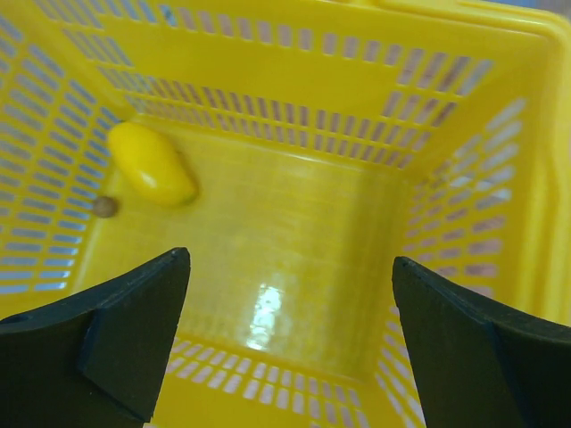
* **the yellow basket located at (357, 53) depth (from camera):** 0.254 metres
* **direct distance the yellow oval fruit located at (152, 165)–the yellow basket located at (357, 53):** 0.259 metres
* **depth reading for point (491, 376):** 0.075 metres
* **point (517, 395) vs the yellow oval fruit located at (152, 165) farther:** the yellow oval fruit located at (152, 165)
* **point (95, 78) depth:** 0.381 metres
